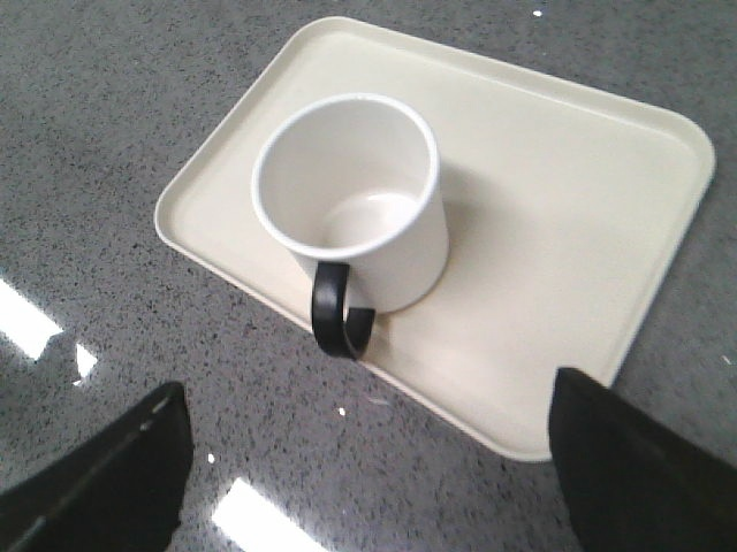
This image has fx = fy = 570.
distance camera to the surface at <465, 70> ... 399 millimetres.
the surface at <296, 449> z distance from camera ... 309 millimetres.
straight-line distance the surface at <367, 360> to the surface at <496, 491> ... 94 millimetres.
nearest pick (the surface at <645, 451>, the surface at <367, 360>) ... The surface at <645, 451>.
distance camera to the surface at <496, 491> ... 277 millimetres.
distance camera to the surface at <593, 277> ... 312 millimetres.
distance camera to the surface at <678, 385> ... 280 millimetres.
